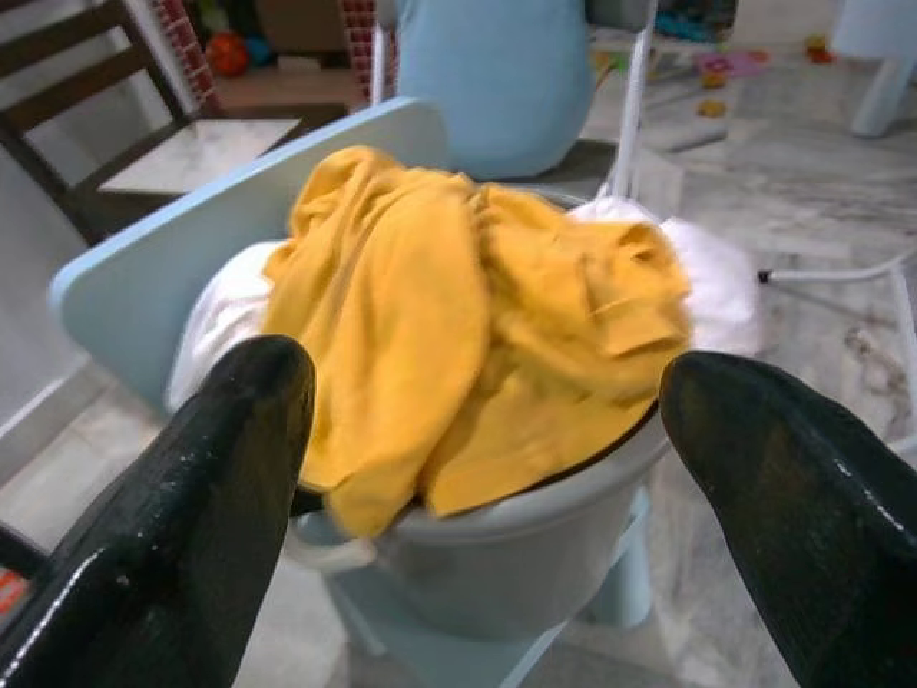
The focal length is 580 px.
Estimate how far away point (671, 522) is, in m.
0.91
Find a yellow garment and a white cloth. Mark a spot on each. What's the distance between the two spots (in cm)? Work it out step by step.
Yellow garment: at (492, 336), depth: about 30.1 cm
White cloth: at (724, 307), depth: about 36.0 cm
Gap across the image: about 14.8 cm
Depth gap = 36.0 - 30.1 = 5.9 cm
Straight-line distance = sqrt(gap across the image^2 + depth gap^2) = sqrt(14.8^2 + 5.9^2) = 15.9 cm
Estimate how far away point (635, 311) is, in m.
0.30
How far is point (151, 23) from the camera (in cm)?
120.4
